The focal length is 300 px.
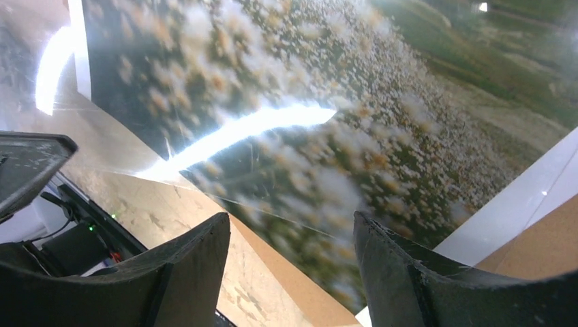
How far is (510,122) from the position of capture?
99 millimetres

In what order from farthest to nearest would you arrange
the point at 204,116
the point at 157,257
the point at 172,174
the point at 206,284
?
the point at 172,174
the point at 204,116
the point at 206,284
the point at 157,257

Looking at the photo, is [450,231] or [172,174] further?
[172,174]

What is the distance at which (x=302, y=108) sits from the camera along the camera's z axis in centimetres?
14.0

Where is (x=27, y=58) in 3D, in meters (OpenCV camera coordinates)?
(-0.269, -0.110, 0.295)

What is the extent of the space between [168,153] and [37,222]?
34.7 centimetres

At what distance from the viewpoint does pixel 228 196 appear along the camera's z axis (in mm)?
206

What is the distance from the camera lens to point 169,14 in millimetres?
159

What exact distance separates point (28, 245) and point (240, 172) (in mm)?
350

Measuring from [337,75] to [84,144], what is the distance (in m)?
0.313

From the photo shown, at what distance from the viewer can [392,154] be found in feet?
0.415

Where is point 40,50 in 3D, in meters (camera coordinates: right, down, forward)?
(-0.237, -0.109, 0.273)

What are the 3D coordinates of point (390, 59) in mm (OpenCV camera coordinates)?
(36, -40, 110)

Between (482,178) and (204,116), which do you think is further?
(204,116)

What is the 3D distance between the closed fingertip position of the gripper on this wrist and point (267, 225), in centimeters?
5.2

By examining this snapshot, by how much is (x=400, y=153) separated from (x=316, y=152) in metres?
0.041

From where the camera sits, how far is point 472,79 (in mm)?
99

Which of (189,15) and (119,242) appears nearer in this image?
(189,15)

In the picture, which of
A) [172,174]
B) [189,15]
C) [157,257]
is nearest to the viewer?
[157,257]

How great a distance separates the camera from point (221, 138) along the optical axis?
181 millimetres

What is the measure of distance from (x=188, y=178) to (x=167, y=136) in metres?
0.035

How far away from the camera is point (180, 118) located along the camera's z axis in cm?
19.6

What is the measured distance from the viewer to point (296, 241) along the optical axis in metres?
0.188

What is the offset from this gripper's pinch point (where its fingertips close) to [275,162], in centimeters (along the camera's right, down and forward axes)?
(-0.9, -2.9, 1.8)

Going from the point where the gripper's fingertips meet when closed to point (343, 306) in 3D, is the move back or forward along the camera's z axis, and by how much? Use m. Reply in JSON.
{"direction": "forward", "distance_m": 0.045}

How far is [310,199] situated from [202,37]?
0.104m

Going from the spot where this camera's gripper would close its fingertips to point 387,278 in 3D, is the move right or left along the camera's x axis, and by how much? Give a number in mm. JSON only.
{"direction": "right", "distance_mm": 32}
